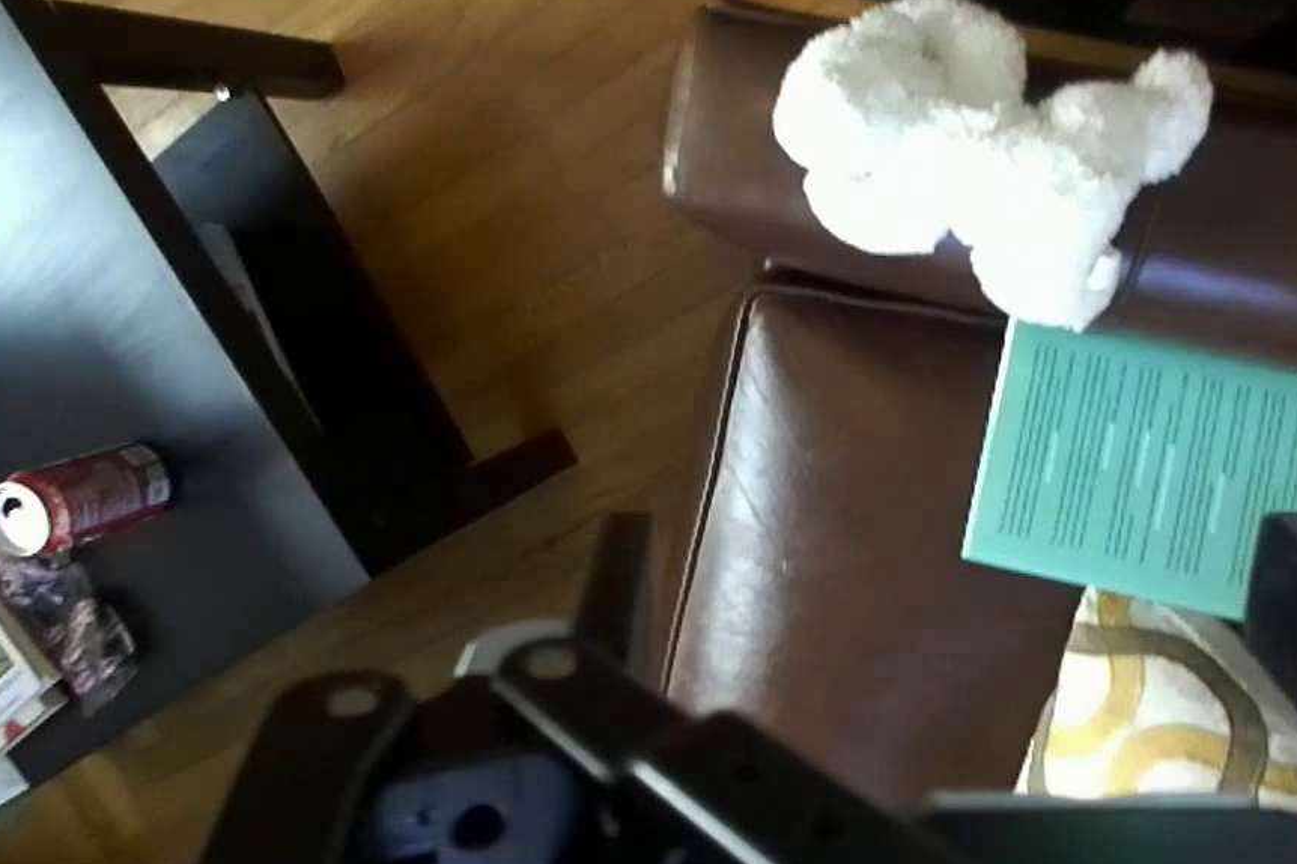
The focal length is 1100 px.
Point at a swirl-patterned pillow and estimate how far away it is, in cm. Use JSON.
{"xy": [1151, 726], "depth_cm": 64.8}
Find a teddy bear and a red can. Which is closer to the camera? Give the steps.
Teddy bear: pixel (941, 154), depth ≈ 47.9 cm
Red can: pixel (97, 492), depth ≈ 81.6 cm
Depths: 47.9 < 81.6
Answer: teddy bear
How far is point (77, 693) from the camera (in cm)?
93.7
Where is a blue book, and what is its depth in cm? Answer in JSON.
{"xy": [1151, 471], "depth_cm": 68.3}
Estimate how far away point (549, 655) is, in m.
0.114
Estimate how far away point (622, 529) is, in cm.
14.9
